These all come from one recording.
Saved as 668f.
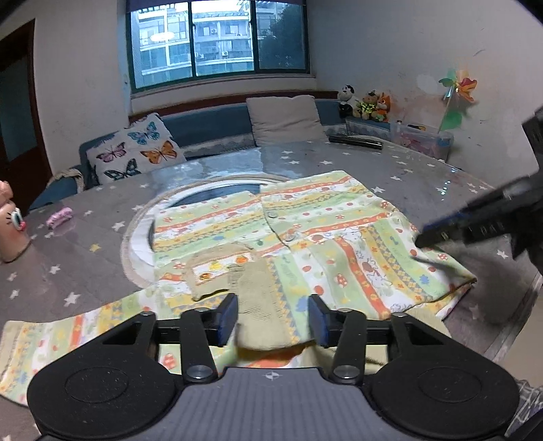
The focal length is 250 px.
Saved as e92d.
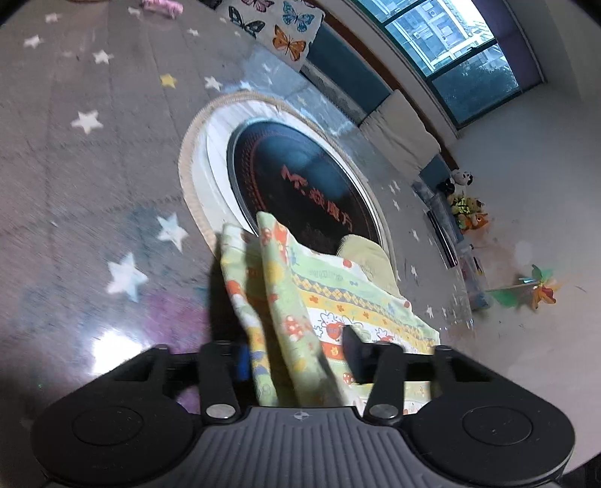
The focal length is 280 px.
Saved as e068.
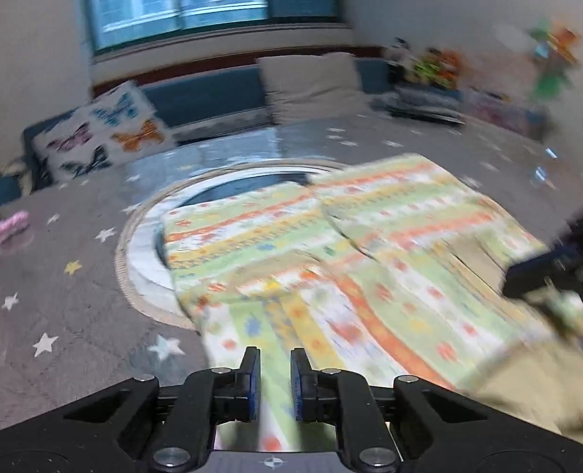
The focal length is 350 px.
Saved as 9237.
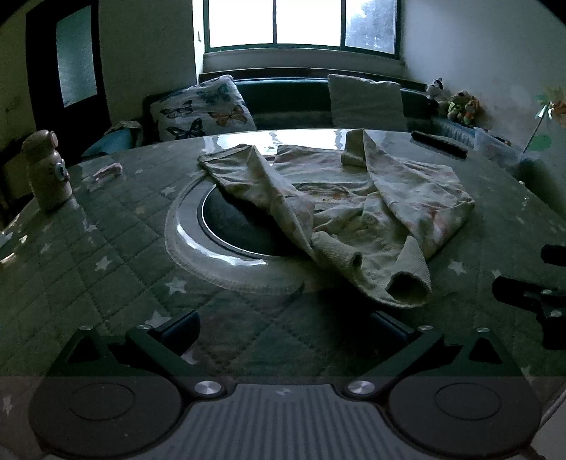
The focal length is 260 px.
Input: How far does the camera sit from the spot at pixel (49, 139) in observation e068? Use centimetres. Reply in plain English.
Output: Roughly 134.8 centimeters.
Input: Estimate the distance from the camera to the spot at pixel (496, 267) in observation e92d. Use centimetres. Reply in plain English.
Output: About 161.6 centimeters.
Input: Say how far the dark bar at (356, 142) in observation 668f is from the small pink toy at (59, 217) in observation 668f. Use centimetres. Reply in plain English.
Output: Best guess: 77.7 centimeters.
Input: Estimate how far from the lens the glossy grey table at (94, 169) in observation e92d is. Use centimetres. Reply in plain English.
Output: Its depth is about 12.8 centimeters.
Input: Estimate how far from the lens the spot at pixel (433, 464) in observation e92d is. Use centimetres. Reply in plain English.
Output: Around 3.8 centimeters.
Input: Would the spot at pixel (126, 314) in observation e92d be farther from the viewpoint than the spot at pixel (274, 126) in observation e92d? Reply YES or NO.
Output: NO.
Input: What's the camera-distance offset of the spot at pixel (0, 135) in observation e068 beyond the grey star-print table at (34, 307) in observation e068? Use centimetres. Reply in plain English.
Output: It's 120.2 centimeters deeper.
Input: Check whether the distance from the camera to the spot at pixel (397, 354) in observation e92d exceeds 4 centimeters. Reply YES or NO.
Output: YES.
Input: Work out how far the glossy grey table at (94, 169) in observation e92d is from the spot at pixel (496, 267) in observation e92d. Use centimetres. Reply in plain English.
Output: 209.8 centimeters or so.
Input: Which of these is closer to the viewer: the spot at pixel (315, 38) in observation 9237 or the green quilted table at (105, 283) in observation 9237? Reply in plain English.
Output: Closer: the green quilted table at (105, 283) in observation 9237
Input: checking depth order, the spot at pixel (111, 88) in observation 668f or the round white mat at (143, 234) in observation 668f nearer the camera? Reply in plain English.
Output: The round white mat at (143, 234) in observation 668f is closer.
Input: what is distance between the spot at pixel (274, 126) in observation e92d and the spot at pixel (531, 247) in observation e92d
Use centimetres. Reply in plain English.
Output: Close to 195.2 centimeters.
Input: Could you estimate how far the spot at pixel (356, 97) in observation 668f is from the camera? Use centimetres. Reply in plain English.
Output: Roughly 203.6 centimeters.
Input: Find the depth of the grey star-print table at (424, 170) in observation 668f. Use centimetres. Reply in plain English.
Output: 50.5 centimeters or so.
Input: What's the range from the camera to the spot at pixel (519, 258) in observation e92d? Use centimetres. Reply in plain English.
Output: Approximately 148.6 centimeters.
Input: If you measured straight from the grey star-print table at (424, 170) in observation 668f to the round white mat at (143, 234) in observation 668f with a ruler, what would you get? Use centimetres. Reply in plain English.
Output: It comes to 59.3 centimeters.
